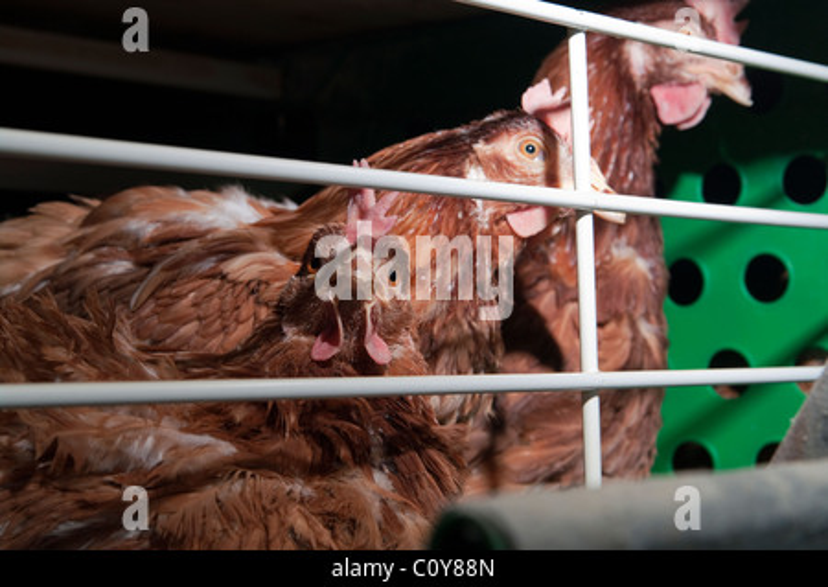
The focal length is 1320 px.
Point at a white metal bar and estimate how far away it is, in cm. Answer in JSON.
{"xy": [584, 254], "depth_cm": 57.7}
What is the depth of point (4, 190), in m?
0.708
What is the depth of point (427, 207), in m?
0.687
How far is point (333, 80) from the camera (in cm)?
72.3
